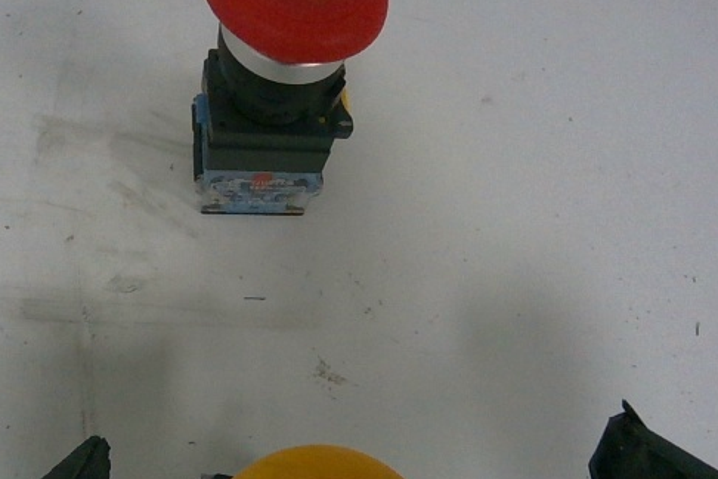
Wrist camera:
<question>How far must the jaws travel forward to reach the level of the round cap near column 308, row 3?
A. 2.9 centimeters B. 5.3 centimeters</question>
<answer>B</answer>
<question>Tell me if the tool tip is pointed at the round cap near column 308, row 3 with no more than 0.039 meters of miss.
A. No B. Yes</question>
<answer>A</answer>
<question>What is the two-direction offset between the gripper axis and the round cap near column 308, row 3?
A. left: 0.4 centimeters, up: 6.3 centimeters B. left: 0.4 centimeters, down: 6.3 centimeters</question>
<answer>A</answer>
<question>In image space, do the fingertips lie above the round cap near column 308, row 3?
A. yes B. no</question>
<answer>B</answer>
